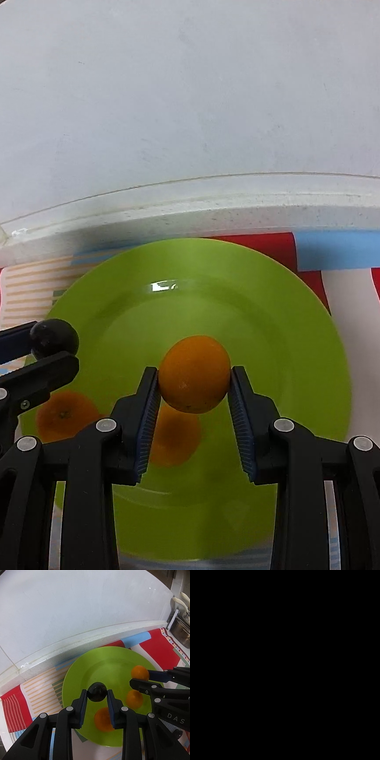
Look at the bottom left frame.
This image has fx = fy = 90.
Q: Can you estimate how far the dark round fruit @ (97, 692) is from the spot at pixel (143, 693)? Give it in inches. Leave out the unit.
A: 2.5
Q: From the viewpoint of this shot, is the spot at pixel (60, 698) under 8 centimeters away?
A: Nope.
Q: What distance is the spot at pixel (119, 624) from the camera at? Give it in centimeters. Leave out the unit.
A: 22.4
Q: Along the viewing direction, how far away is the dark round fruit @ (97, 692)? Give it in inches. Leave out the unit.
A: 4.1
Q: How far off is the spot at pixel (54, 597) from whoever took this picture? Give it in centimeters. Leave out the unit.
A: 9.9
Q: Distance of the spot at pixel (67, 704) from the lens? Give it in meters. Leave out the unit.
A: 0.136
